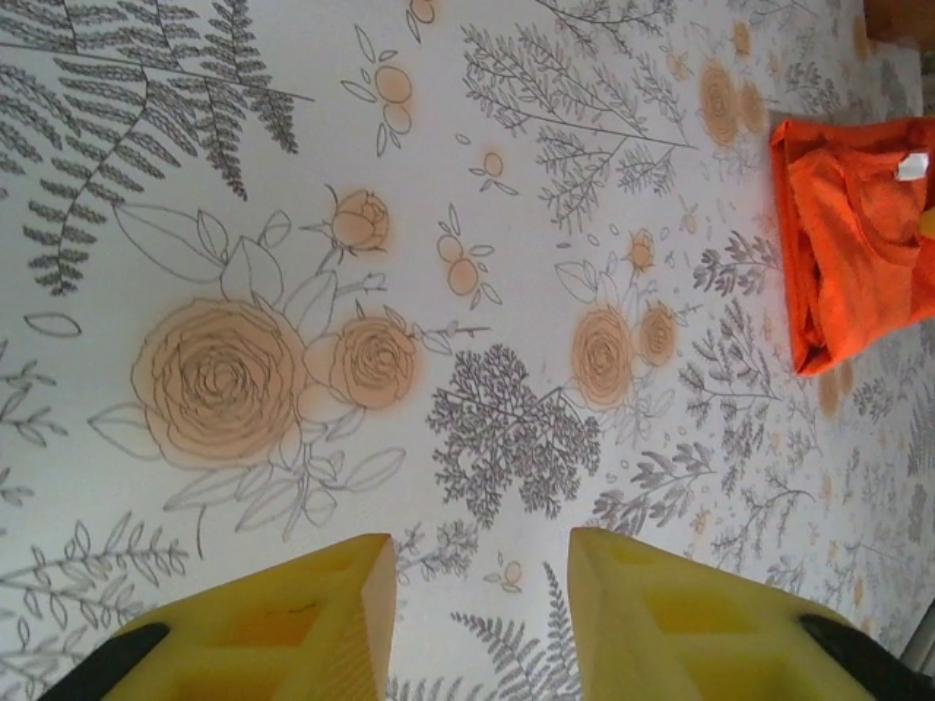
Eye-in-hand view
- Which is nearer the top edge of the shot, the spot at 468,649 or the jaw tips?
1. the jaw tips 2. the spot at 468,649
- 1
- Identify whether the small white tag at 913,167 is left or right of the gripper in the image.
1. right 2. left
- 1
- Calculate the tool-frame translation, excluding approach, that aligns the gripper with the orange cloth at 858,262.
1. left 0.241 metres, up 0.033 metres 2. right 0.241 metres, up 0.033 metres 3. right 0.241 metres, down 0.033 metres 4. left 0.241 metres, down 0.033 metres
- 3
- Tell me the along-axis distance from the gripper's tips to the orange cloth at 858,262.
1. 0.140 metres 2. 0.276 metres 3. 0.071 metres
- 2
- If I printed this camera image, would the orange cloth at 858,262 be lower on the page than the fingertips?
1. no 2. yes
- 1
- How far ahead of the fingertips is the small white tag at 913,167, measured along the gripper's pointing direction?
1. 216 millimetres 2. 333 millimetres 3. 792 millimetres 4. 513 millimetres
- 2
